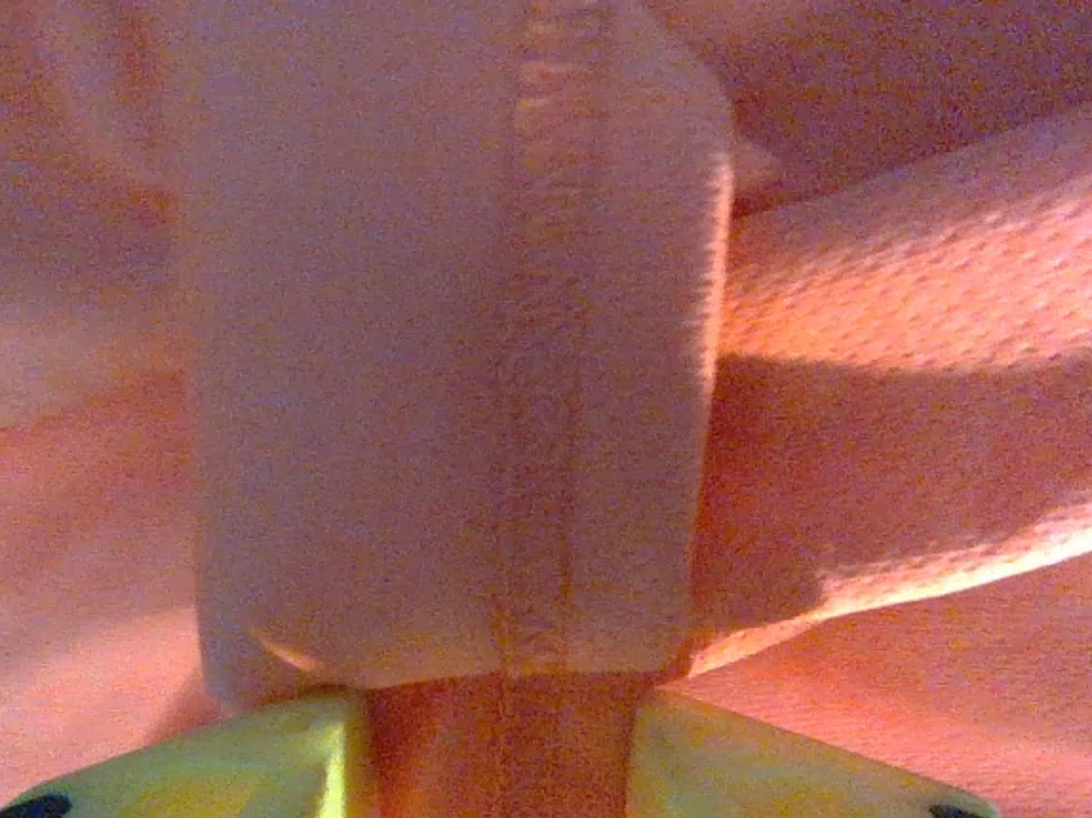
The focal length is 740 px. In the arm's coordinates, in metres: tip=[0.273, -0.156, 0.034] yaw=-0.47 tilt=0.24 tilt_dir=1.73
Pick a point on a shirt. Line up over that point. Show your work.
Shirt: pixel (351, 381)
Where the gripper would land: (493, 727)
Gap right in the image ~ -0.016 m
Gap up in the image ~ 0.043 m
Image right, in the arm's axes = (cos(yaw), sin(yaw)) = (cos(-0.47), sin(-0.47)) = (0.892, -0.453)
Image up, in the arm's axes = (-sin(yaw), cos(yaw)) = (0.453, 0.892)
Move = gap right * image right + gap up * image up = -0.016 * (0.892, -0.453) + 0.043 * (0.453, 0.892) = (0.005, 0.046) m
Target = tip + move = (0.273, -0.156) + (0.005, 0.046) = (0.278, -0.110) m
Distance to move = sqrt(0.005**2 + 0.046**2) = 0.046 m
Lined up before the move (within 0.02 m)? 0.046 >= 0.02, so no
